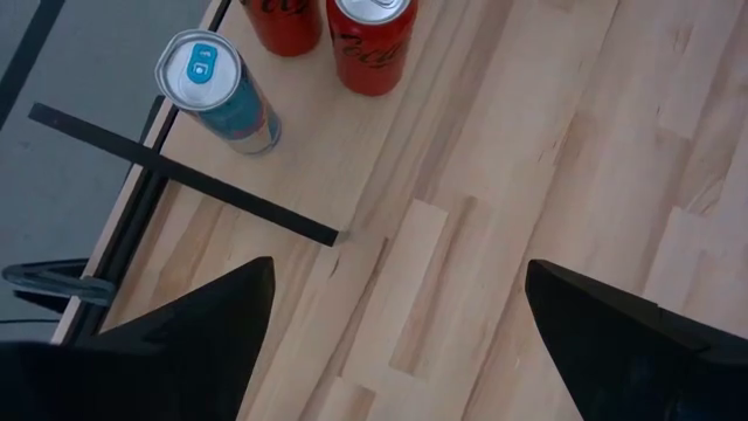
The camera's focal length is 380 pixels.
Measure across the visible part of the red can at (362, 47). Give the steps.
Real size: about 5.7 cm
Endpoints: (333, 47), (407, 47)
Apparent size = 407 - 333 = 74 px
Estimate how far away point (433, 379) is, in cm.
40.0
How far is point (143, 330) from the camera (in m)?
0.060
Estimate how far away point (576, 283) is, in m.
0.089
